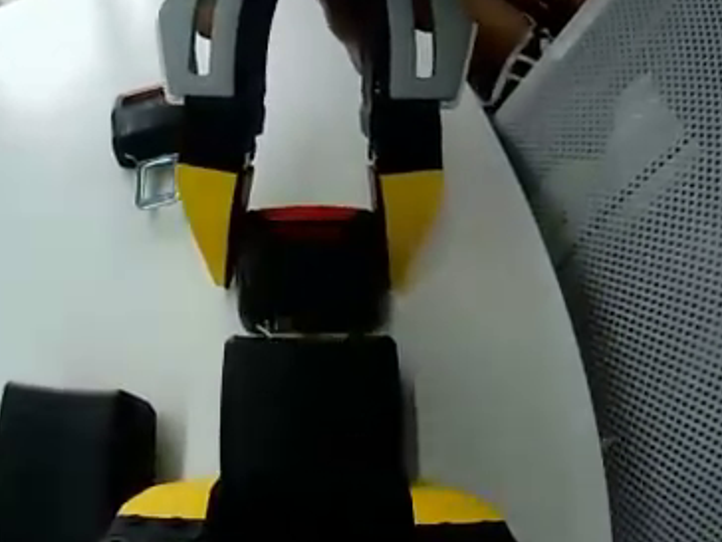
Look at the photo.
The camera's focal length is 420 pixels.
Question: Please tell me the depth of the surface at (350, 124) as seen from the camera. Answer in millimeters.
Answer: 214 millimeters.

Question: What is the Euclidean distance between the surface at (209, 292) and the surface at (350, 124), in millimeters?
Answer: 119 millimeters.

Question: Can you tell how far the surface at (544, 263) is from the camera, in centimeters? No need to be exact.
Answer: 18 centimeters.

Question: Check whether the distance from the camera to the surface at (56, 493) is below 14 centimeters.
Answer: Yes.

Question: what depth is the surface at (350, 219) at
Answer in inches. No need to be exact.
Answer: 6 inches.

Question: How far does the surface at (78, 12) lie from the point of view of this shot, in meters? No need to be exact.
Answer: 0.32 meters.

